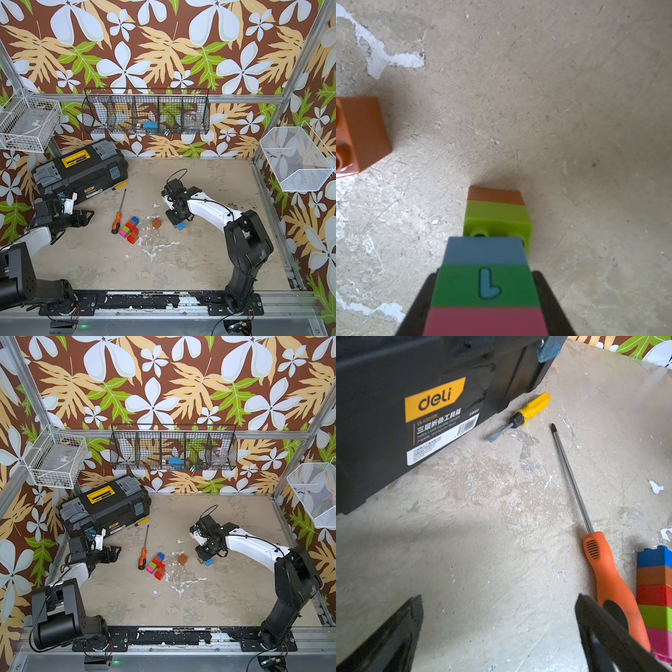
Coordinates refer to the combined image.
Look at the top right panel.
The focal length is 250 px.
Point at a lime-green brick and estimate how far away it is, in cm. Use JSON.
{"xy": [498, 221], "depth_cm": 11.4}
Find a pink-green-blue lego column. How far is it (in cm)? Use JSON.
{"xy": [485, 332], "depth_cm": 6.4}
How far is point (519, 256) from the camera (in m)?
0.094
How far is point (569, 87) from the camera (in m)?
0.141
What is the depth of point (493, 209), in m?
0.125
